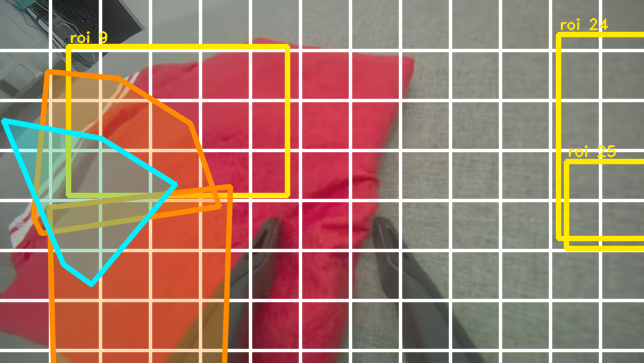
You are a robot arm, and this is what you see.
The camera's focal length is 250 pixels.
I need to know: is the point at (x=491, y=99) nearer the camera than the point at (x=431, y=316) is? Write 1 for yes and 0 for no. 0
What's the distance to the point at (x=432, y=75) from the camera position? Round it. Approx. 15 cm.
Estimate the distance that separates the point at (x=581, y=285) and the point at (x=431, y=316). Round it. Approx. 6 cm.
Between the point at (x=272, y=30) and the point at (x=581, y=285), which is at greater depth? The point at (x=272, y=30).
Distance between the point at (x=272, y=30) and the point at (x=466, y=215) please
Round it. Approx. 27 cm.
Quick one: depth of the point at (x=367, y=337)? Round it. Approx. 9 cm.
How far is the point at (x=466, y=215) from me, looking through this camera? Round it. Approx. 10 cm.
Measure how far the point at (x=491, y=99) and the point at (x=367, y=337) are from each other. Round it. Approx. 13 cm.
